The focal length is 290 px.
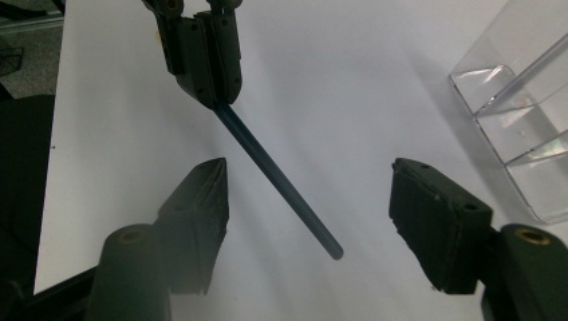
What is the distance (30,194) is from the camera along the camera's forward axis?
0.289 m

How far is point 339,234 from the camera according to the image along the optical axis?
174mm

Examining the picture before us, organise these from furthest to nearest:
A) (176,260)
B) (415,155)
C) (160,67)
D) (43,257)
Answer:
(160,67) > (415,155) > (43,257) > (176,260)

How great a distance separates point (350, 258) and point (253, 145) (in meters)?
0.092

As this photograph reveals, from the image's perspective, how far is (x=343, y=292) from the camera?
16.1 cm

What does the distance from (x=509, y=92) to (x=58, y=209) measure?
287mm

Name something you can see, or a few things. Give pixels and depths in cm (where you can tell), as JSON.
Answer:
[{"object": "stick", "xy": [281, 182], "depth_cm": 12.3}, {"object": "clear plastic box", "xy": [523, 134]}]

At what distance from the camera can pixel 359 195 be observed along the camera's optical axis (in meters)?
0.186

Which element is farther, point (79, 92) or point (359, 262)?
point (79, 92)

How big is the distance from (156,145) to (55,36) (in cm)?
128.7

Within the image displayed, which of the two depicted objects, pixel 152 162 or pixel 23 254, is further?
pixel 23 254

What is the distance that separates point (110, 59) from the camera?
0.223 metres

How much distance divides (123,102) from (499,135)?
0.858 ft

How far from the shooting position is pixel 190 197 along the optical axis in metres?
0.075

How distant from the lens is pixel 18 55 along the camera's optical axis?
1.050 m

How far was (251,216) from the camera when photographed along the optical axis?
0.177 meters

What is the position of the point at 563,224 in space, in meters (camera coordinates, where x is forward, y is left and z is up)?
(0.183, -0.177, -0.041)

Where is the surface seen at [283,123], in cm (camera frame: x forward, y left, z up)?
(20.7, 0.0, 2.6)
